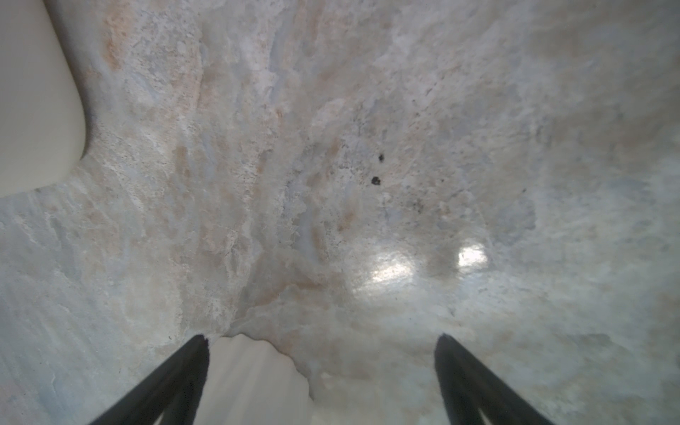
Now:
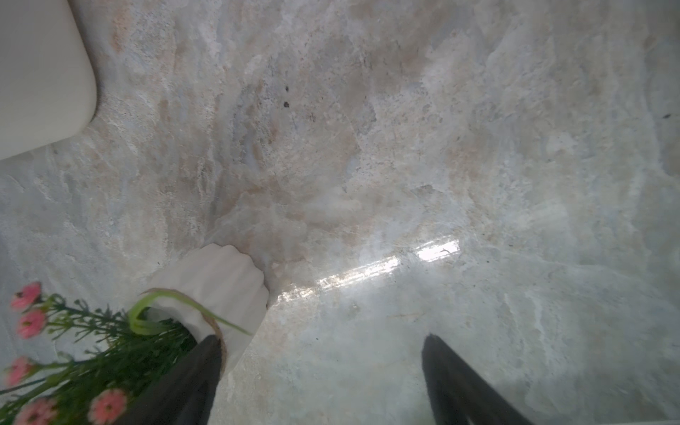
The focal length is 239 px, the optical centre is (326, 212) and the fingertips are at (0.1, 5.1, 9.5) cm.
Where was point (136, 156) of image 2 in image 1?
[141, 213]
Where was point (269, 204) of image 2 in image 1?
[327, 306]
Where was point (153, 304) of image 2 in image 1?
out of view
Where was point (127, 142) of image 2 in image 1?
[129, 194]
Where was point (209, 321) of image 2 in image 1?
out of view
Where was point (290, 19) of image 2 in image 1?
[406, 45]
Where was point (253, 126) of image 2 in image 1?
[316, 203]
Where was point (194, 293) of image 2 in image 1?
out of view
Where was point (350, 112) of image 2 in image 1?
[488, 209]
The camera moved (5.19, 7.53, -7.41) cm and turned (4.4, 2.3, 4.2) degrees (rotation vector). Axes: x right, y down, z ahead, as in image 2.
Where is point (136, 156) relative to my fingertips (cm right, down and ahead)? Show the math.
Match in image 1: (141, 213)
Lens distortion: small
Corrected for the turn = (141, 213) rotated by (-4.4, -2.3, -4.2) degrees = (125, 246)
Shift in y = 246 - 156 = 90 px
Pixels from centre = 246 - 212 = 34 px
Depth = (focal length · move down - pixels from centre · move ahead) / shift = (239 · 7.53 - 34 · (-7.41)) / 90 = (1799.67 - (-251.94)) / 90 = 2051.61 / 90 = 22.8 cm
Right of the camera ≈ -18.1 cm
Down from the camera ≈ -5.0 cm
Offset = (right, down, depth) - fingertips = (-18.1, -5.0, 22.8) - (0.1, 5.1, 9.5) = (-18.2, -10.1, 13.3) cm
Between the fingers? no
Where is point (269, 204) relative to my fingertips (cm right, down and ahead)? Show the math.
Match in image 1: (327, 306)
Lens distortion: small
Corrected for the turn = (327, 306) rotated by (-4.4, -2.3, -4.2) degrees = (325, 328)
Shift in y = 328 - 204 = 124 px
Pixels from centre = 328 - 212 = 116 px
Depth = (focal length · move down - pixels from centre · move ahead) / shift = (239 · 7.53 - 116 · (-7.41)) / 124 = (1799.67 - (-859.56)) / 124 = 2659.23 / 124 = 21.4 cm
Right of the camera = (x - centre x) · depth / focal length = (269 - 326) · 21.4 / 239 = -5.1 cm
Down from the camera = (y - centre y) · depth / focal length = (204 - 212) · 21.4 / 239 = -0.7 cm
Offset = (right, down, depth) - fingertips = (-5.1, -0.7, 21.4) - (0.1, 5.1, 9.5) = (-5.2, -5.8, 11.9) cm
Between the fingers? no
